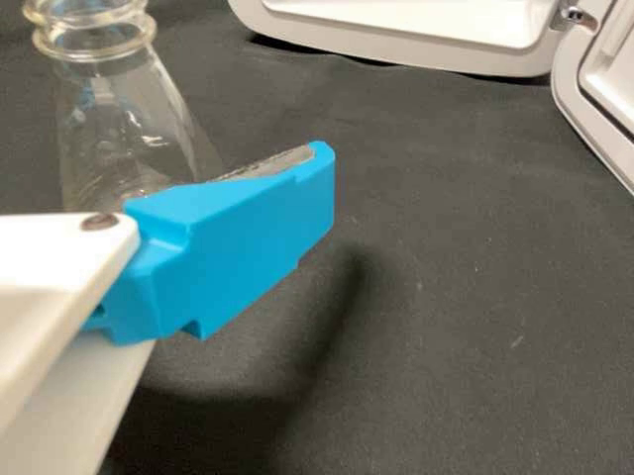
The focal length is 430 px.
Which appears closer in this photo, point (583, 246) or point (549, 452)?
point (549, 452)

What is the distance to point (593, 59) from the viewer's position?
10.89 inches

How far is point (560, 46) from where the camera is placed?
0.31 metres

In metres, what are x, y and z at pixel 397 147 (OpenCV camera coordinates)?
(0.056, -0.061, 0.289)

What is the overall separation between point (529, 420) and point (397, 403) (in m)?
0.05

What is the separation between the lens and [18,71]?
13.17 inches

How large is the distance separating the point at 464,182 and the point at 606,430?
5.84 inches

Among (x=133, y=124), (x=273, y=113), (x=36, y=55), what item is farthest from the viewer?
(x=36, y=55)

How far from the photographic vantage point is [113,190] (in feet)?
0.65

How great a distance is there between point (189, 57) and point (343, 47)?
12.7cm

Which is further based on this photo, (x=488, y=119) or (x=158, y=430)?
(x=488, y=119)

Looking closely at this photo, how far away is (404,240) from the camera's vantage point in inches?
9.26

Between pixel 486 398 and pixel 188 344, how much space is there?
129 mm

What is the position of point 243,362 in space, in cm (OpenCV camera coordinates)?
(-3.0, 5.4, 18.7)

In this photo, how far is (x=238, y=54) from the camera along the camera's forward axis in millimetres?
364

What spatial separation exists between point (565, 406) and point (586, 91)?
0.21 m

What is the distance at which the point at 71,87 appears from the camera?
7.01 inches

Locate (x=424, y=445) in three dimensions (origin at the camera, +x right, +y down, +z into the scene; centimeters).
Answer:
(4.3, 8.0, 16.8)

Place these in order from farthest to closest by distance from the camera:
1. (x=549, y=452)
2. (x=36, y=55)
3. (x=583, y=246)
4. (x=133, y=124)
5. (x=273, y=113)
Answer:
(x=36, y=55) > (x=273, y=113) > (x=583, y=246) > (x=133, y=124) > (x=549, y=452)

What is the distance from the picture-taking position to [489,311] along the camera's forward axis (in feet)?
0.68

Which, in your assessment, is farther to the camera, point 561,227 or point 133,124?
point 561,227

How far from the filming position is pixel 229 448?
0.17 metres

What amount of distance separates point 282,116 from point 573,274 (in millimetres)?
206
